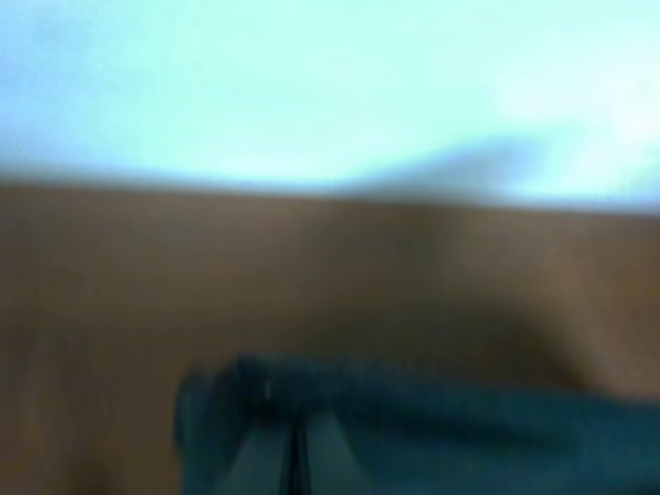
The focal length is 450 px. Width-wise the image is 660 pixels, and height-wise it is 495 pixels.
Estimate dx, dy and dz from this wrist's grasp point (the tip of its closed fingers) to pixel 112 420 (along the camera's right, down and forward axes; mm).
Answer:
(-169, 106, 253)

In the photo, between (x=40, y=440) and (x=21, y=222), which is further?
(x=21, y=222)

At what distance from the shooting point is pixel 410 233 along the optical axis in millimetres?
551

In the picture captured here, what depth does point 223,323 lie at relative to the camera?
418 mm

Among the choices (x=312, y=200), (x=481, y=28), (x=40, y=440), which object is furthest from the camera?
(x=312, y=200)

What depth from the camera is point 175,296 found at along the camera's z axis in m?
0.417

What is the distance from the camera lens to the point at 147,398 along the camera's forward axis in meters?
0.365

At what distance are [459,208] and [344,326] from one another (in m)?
0.248

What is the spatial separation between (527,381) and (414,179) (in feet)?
0.850

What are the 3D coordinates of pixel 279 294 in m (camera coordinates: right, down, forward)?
(-0.052, 0.048, 0.453)

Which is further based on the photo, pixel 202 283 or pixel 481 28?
pixel 202 283

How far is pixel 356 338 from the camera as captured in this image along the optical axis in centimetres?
45.7

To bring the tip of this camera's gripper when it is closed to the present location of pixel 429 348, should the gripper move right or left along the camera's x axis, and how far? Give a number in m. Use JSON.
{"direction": "right", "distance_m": 0.112}

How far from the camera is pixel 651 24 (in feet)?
1.332

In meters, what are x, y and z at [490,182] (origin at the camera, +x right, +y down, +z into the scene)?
(0.201, -0.083, 0.579)

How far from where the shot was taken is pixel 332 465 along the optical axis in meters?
0.061

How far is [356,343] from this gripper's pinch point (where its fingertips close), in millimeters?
367

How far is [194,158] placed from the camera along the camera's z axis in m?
0.446

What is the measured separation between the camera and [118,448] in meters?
0.340

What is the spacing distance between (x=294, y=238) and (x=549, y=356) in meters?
0.322

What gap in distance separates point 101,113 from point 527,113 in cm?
41.6

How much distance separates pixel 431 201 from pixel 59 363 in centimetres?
45.3

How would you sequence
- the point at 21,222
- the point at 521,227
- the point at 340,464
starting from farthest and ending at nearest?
the point at 521,227, the point at 21,222, the point at 340,464

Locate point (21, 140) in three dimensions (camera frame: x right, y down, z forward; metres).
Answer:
(-0.280, -0.097, 0.383)

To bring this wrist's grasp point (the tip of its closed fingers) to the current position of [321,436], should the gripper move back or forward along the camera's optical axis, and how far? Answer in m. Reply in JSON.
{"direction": "back", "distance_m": 0.025}

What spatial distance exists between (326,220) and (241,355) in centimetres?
18.7
